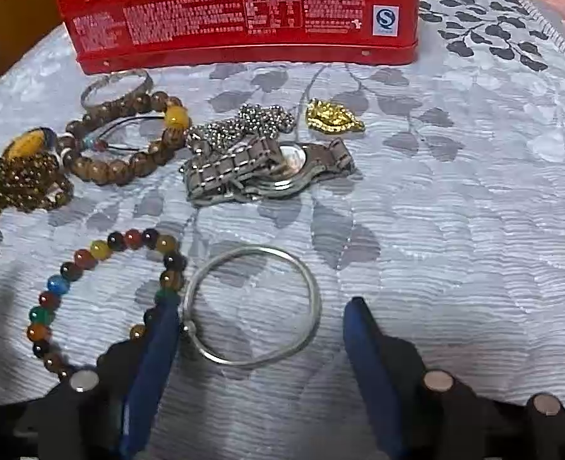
Depth estimate for point (291, 361), please. Use cm. Format: JSON
=> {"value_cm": 11.6}
Tell which is farther away: point (137, 208) or point (154, 364). Format: JSON
=> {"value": "point (137, 208)"}
Estimate the camera's range to point (516, 187). Use cm. Format: JSON
=> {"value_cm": 15.1}
What is the distance between the camera and point (249, 205)? Use cm. Format: JSON
=> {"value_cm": 15.7}
